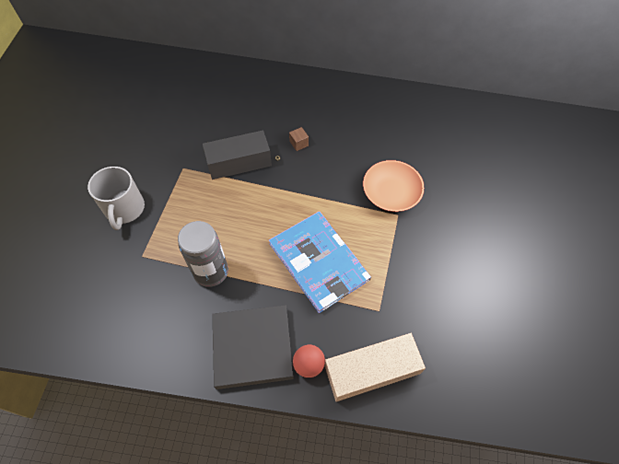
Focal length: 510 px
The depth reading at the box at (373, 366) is 88.8 cm.
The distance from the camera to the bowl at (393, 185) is 111.6 cm.
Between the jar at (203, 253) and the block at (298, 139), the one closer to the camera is the jar.
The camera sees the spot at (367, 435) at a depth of 164.5 cm.
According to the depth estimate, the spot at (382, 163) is 111.8 cm from the camera.
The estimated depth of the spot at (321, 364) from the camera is 89.1 cm.
